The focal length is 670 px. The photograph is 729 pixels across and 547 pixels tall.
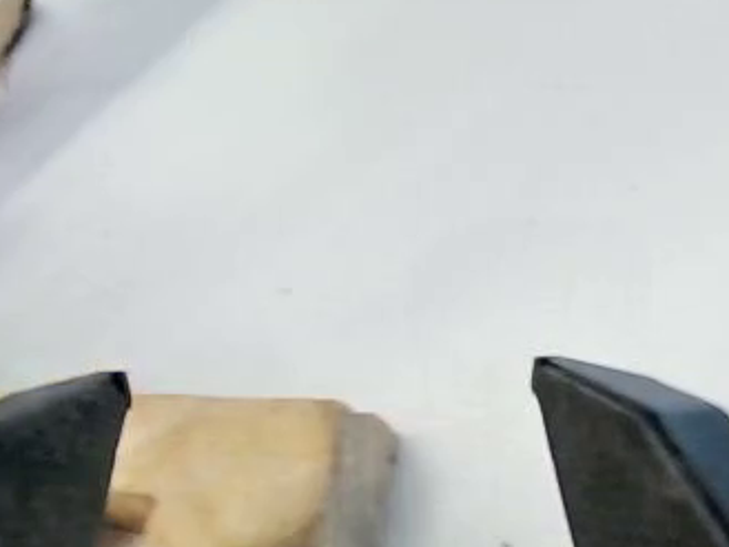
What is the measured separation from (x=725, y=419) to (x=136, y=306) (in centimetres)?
14.7

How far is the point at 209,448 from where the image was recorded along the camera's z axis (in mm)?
124

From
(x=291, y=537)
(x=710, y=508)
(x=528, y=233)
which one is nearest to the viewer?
(x=710, y=508)

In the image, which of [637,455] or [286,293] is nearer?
[637,455]

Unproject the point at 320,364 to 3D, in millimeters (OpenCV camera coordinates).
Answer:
(-10, 21, 151)

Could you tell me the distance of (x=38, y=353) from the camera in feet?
0.604

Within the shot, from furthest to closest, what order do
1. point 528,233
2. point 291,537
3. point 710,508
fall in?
point 528,233
point 291,537
point 710,508

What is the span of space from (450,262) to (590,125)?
4.5cm

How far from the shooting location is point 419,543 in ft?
0.395

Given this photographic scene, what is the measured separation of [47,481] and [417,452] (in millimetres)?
78

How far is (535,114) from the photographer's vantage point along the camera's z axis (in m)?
0.173

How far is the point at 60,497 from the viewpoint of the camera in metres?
0.072

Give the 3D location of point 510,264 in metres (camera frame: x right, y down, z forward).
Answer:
(0.031, -0.001, 0.151)

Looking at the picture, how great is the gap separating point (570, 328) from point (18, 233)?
17.4 centimetres

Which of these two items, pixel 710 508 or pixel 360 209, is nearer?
pixel 710 508

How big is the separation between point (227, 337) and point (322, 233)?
0.036 m

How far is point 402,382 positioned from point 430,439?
0.015 metres

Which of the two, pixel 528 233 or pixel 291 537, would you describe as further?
pixel 528 233

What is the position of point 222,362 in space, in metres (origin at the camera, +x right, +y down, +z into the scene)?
(-0.035, 0.022, 0.162)

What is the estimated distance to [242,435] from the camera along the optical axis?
4.86 inches

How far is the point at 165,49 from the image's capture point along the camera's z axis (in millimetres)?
240

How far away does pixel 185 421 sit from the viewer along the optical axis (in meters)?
0.129

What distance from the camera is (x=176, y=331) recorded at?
0.560 feet
